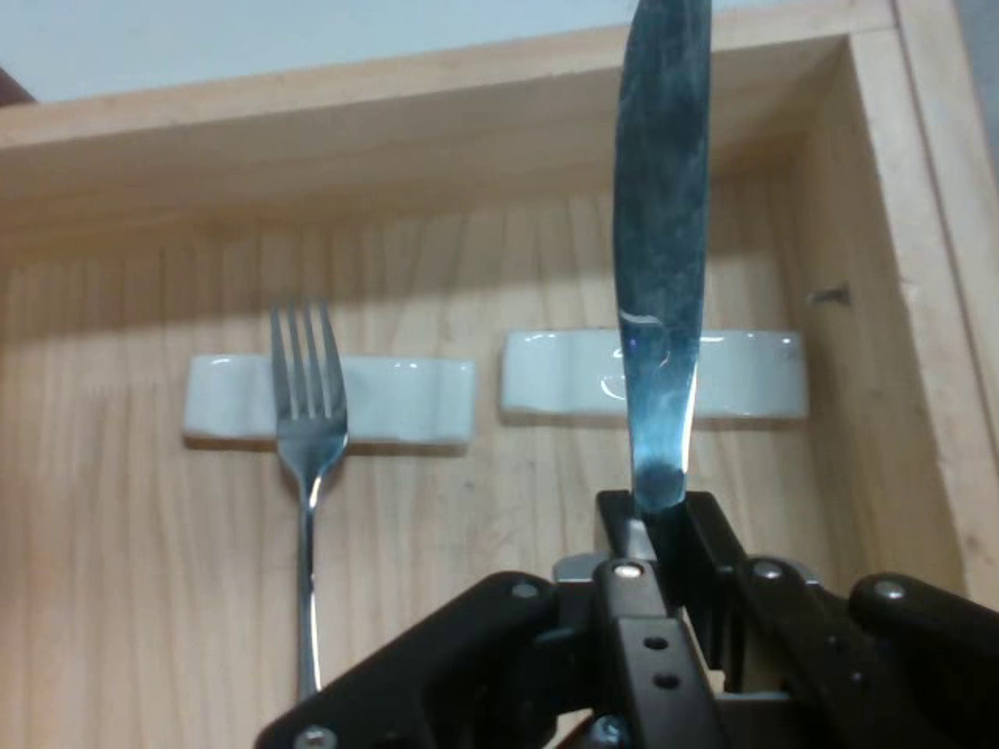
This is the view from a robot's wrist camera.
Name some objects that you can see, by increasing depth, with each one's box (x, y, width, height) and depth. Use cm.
white ceramic cutlery rest: [501, 329, 308, 89]; 36.2 cm
silver fork: [270, 301, 78, 400]; 36.4 cm
white ceramic cutlery rest: [184, 354, 292, 91]; 36.5 cm
wooden tray: [0, 0, 999, 747]; 38.4 cm

